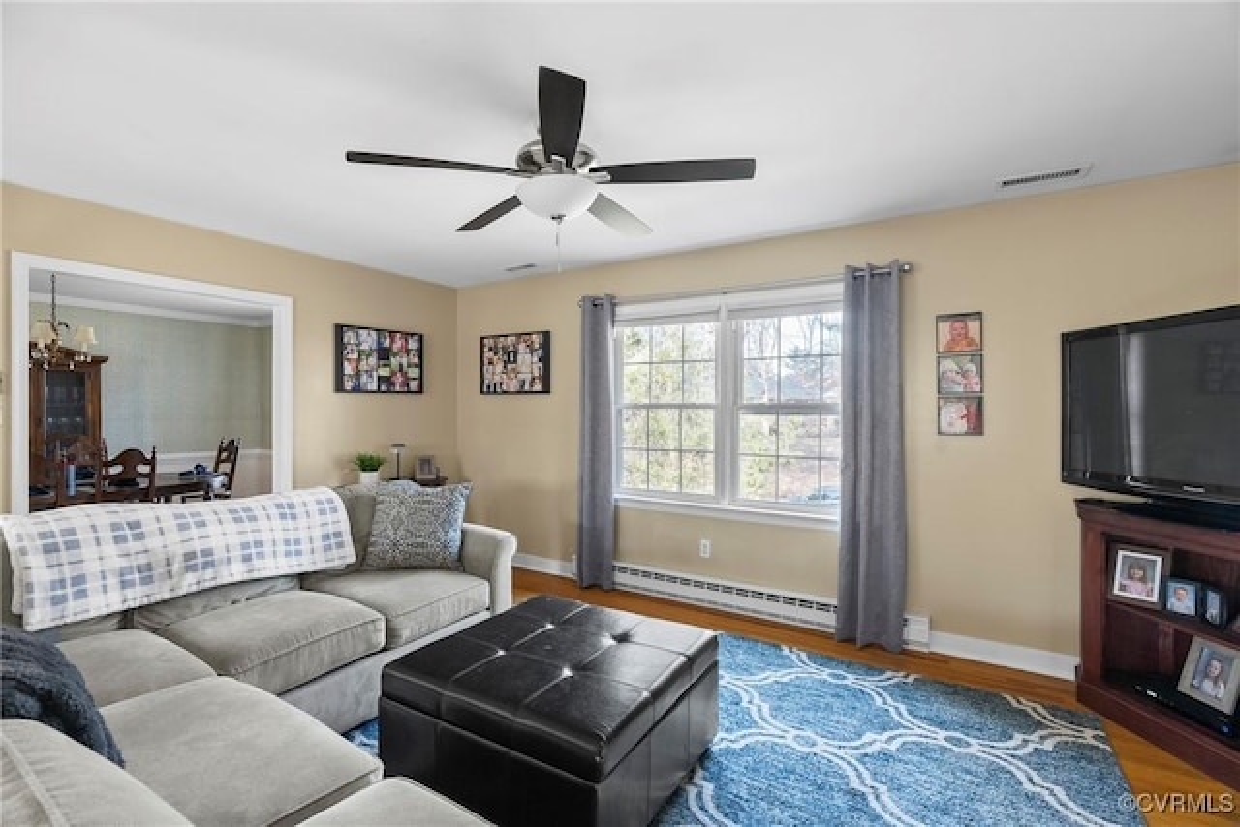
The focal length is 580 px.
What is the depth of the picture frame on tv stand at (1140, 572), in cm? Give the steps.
Edges: (1136, 547), (1136, 603)
True span: about 23.9 cm
Apparent span = 603 - 547 = 56 px
Distance from the camera = focal length * true span / apparent span = 580 * 23.9 / 56 = 247.5 cm
